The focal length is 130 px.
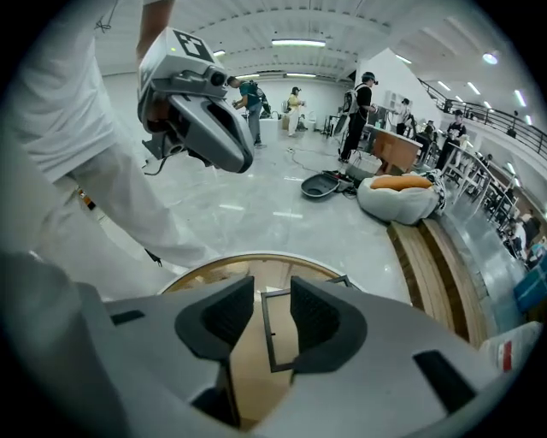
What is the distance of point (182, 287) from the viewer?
0.847 feet

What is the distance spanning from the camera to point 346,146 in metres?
2.023

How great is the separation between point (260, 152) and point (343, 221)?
7.024ft

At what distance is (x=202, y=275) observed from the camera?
28.7cm

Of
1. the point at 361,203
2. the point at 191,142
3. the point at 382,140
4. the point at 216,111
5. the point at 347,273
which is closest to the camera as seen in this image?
the point at 191,142

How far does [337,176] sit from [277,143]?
227.7cm

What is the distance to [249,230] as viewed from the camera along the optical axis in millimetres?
978

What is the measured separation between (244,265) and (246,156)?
0.278m

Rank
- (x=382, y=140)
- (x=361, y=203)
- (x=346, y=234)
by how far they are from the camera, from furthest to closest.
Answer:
(x=382, y=140), (x=361, y=203), (x=346, y=234)

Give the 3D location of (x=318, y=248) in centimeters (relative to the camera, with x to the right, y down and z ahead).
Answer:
(32.3, 24.1, 85.9)

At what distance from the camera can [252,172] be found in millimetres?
1746

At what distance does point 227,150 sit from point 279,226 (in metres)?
0.918

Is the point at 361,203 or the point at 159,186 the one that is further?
the point at 159,186

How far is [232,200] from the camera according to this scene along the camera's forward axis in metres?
1.258

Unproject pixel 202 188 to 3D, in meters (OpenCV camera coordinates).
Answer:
(-0.838, -0.309, 1.434)

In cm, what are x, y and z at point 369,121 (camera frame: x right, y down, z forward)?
(242.2, -231.9, 232.5)

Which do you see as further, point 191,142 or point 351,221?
point 351,221

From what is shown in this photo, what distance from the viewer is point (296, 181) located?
61.19 inches

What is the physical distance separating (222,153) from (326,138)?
523.4cm

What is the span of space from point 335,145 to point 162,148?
170.45 inches

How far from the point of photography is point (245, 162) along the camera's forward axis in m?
0.125

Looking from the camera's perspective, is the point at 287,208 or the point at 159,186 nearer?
the point at 287,208

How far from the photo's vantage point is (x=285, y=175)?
1.671 m
